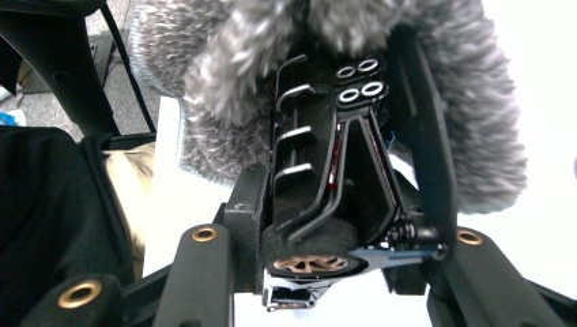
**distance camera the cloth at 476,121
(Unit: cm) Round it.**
I'd say 8 cm.

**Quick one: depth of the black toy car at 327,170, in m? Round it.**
Somewhere near 0.07 m.

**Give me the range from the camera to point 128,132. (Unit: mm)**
It's about 1024 mm away.

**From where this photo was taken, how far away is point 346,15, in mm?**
63 mm.

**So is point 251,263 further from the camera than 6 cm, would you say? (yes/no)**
yes

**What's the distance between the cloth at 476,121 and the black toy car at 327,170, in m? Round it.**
roughly 0.05 m

